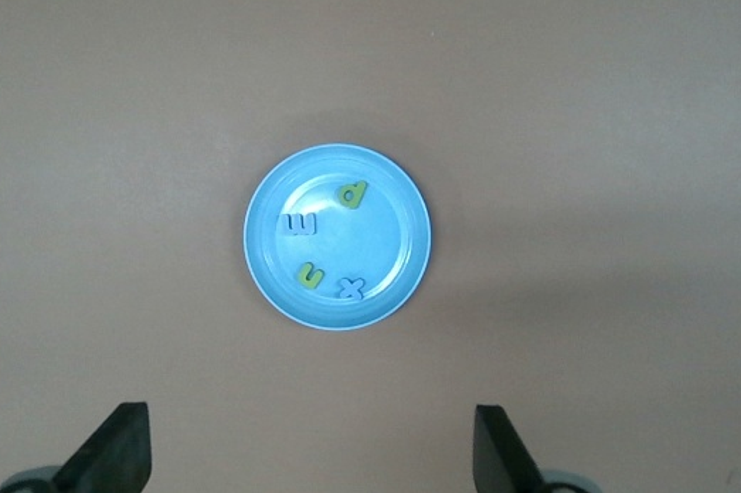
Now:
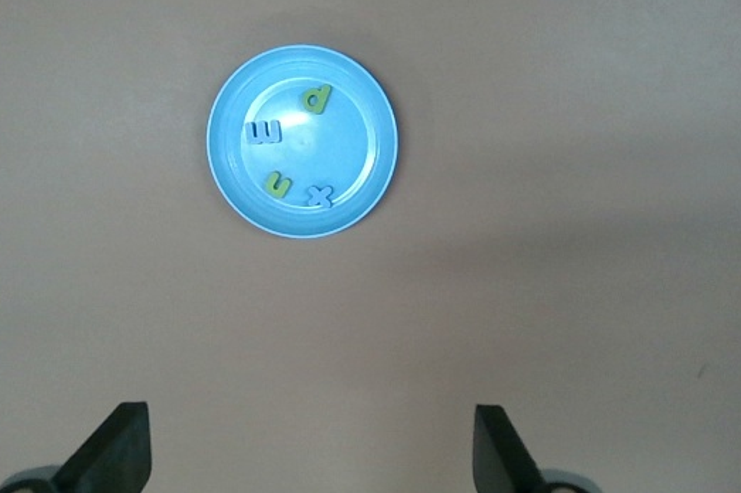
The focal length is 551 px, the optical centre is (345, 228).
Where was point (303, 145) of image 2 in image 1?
[337, 238]
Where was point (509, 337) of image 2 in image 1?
[535, 436]
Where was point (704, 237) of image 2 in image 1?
[727, 339]
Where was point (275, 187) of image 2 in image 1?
[307, 278]
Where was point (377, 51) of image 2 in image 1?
[411, 151]
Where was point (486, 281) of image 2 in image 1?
[513, 377]
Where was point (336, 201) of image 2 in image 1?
[367, 294]
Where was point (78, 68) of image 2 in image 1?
[120, 156]
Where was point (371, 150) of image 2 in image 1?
[404, 245]
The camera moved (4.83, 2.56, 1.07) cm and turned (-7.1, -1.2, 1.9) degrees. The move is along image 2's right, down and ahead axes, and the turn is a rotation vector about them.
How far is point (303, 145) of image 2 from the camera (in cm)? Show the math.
Match in image 1: (337, 238)
Lens distortion: small
Corrected for the turn = (337, 238) rotated by (7.1, 1.2, -1.9) degrees = (348, 170)
Parallax in x = 348 - 303 = 45 px
Pixels from centre = 348 - 345 = 3 px
Depth = (focal length × move right - pixels from centre × move ahead) / parallax = (551 × 4.83 - 3 × 1.07) / 45 = (2661.33 - 3.21) / 45 = 2658.12 / 45 = 59.1 cm
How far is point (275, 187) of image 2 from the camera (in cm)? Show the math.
Match in image 1: (307, 278)
Lens distortion: small
Corrected for the turn = (307, 278) rotated by (7.1, 1.2, -1.9) degrees = (319, 211)
Parallax in x = 319 - 275 = 44 px
Pixels from centre = 319 - 345 = -26 px
Depth = (focal length × move right - pixels from centre × move ahead) / parallax = (551 × 4.83 - (-26) × 1.07) / 44 = (2661.33 - (-27.82)) / 44 = 2689.15 / 44 = 61.1 cm
